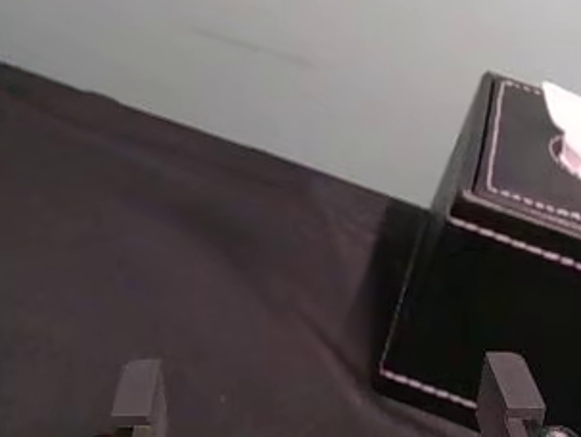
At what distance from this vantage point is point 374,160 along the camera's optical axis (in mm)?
702

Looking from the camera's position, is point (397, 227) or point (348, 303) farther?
point (397, 227)

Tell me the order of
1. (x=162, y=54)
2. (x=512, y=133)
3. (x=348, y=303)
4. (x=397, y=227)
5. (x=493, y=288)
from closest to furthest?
(x=493, y=288)
(x=512, y=133)
(x=348, y=303)
(x=397, y=227)
(x=162, y=54)

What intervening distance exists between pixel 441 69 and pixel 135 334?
435 mm

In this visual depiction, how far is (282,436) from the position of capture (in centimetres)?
26.5

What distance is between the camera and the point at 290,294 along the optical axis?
331mm

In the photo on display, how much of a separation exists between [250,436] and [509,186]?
0.123m

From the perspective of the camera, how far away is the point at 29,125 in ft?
1.298

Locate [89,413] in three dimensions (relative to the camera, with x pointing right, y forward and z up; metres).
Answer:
(-0.069, 0.254, -0.066)

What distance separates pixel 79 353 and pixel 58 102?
19.3 cm

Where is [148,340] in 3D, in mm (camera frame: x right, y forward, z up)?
(-55, 289, -47)

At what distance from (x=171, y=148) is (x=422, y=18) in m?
0.306

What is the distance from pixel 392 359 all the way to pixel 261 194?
0.447ft

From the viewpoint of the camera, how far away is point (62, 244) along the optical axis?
324 millimetres

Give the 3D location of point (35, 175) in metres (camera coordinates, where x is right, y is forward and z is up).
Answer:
(-0.123, 0.361, 0.021)

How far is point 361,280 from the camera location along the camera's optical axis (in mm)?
350

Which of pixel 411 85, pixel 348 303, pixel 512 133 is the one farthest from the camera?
pixel 411 85

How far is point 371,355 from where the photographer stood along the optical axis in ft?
1.019

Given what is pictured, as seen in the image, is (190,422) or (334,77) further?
(334,77)

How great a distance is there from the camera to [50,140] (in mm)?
388

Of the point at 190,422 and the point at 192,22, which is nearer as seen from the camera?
the point at 190,422

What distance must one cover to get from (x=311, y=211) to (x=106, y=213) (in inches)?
4.10

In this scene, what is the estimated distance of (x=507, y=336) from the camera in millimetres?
265
